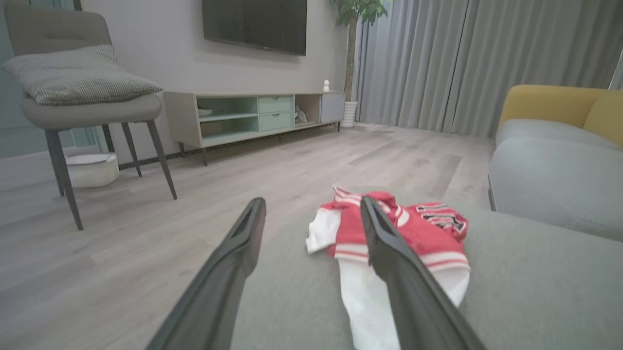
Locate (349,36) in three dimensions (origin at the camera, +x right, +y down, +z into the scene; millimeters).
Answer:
(498, -1952, 3047)

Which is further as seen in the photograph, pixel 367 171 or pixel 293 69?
pixel 293 69

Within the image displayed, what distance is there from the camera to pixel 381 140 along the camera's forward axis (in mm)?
2679

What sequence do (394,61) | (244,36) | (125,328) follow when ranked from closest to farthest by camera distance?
(125,328)
(244,36)
(394,61)

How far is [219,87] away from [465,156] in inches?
90.64

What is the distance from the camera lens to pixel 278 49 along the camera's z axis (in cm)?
232.0

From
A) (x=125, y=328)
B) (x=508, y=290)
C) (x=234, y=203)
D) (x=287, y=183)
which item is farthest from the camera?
(x=287, y=183)

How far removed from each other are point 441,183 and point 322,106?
1.602 metres

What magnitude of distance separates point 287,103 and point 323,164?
0.779m

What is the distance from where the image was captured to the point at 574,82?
2466 mm

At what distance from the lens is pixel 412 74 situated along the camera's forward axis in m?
3.398

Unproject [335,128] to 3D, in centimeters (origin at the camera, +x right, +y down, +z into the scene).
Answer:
(34.2, -82.1, 335.7)

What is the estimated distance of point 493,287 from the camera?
0.248 meters

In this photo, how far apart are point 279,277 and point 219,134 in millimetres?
1857

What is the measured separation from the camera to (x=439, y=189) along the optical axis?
1460 millimetres

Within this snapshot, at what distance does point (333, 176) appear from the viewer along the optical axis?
1.624 meters

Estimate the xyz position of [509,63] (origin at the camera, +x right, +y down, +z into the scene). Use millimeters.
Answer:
(2395, -1483, 2759)

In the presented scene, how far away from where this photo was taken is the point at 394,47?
11.239 ft

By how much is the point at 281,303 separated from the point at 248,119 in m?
2.032

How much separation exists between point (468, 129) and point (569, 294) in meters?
3.621

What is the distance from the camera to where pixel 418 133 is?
3.187m

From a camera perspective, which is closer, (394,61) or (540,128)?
(540,128)

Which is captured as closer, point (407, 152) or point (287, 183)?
point (287, 183)
